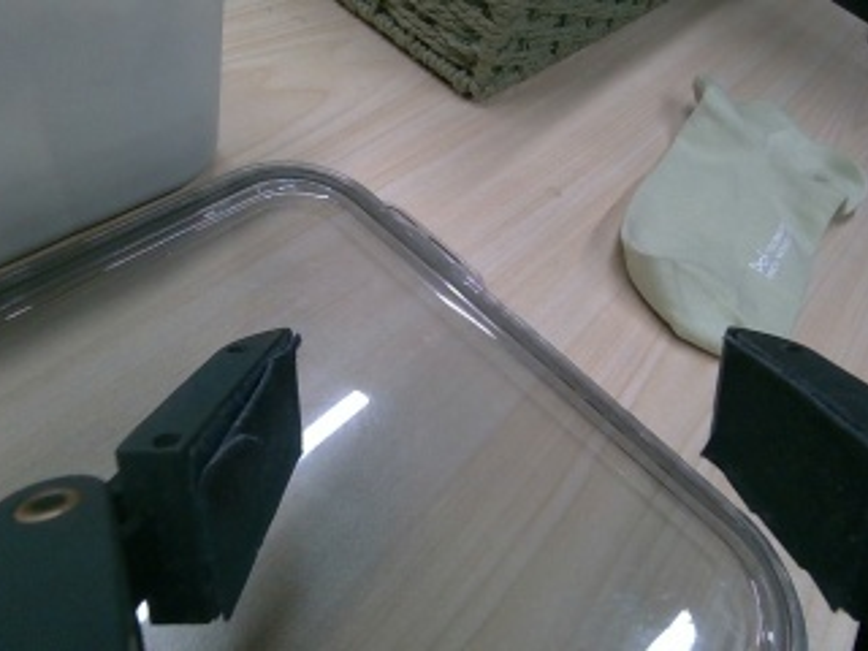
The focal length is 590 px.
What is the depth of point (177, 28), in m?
0.13
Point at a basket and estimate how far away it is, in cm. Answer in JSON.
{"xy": [484, 42], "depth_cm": 22.1}
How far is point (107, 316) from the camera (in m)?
0.15
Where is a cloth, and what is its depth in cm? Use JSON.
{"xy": [736, 204], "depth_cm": 25.4}
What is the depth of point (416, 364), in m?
0.16
